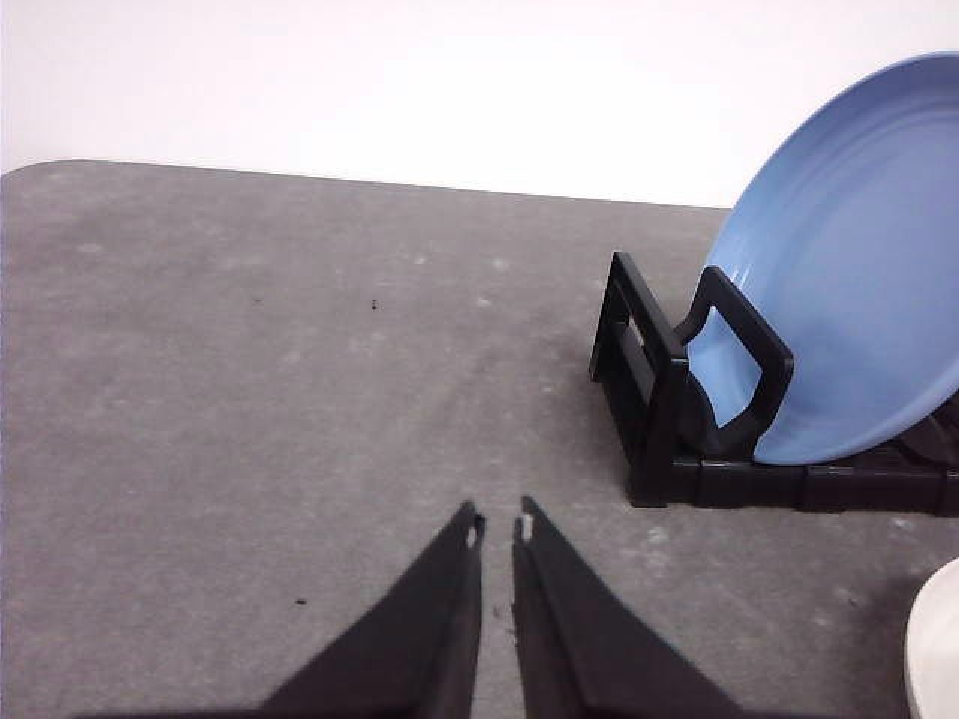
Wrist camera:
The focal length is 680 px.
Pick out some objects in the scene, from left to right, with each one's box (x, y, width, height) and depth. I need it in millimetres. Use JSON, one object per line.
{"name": "black dish rack", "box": [590, 253, 369, 264], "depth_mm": 322}
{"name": "blue plate", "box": [688, 52, 271, 412], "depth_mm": 352}

